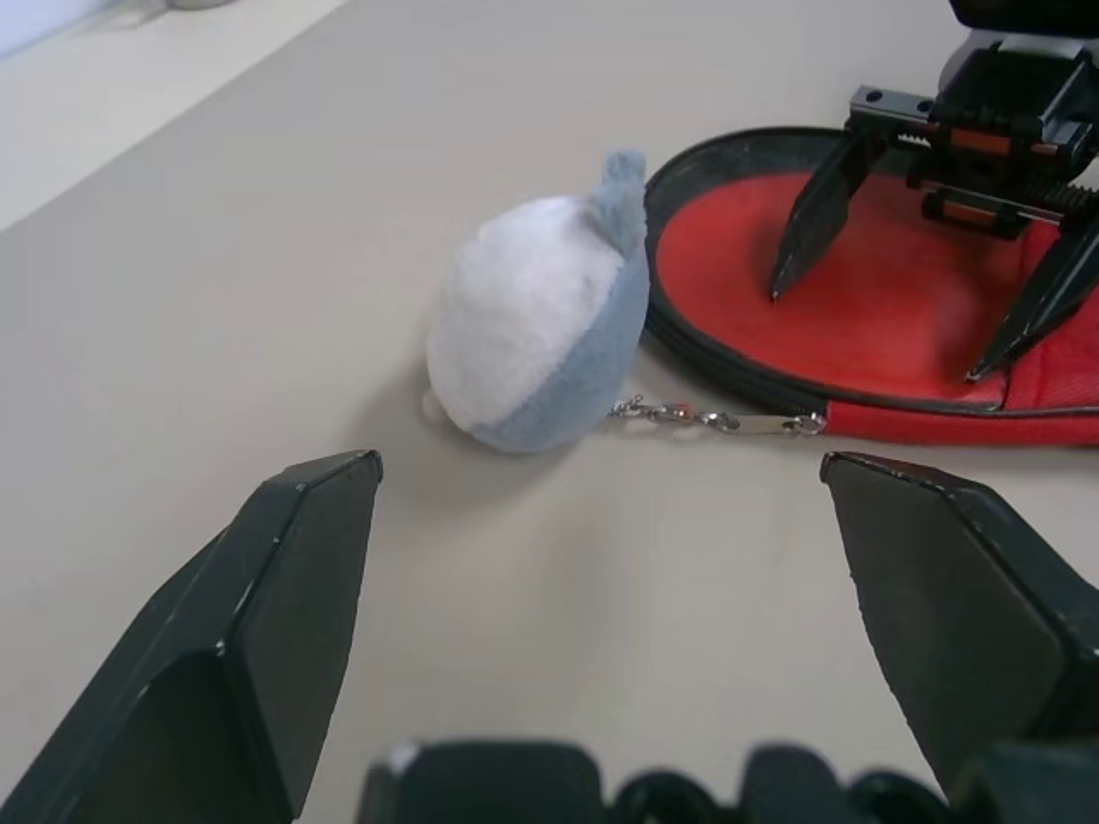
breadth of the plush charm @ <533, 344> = 0.059m
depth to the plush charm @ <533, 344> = 0.194m
